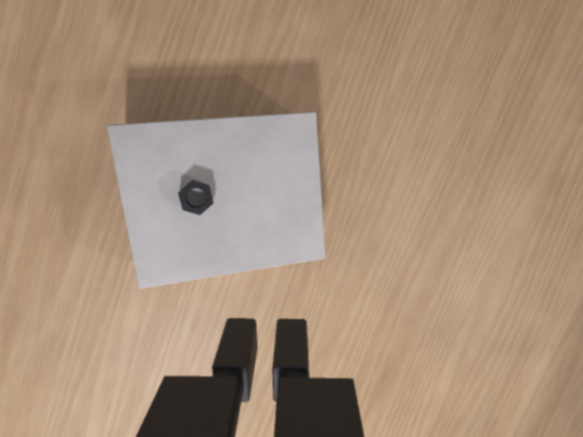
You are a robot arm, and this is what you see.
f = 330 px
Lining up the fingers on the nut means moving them five centimetres left and one centimetre up.
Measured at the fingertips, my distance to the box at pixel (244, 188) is thirteen centimetres.
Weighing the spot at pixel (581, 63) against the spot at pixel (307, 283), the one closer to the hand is the spot at pixel (307, 283).
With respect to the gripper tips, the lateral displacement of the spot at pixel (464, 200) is seventeen centimetres right.
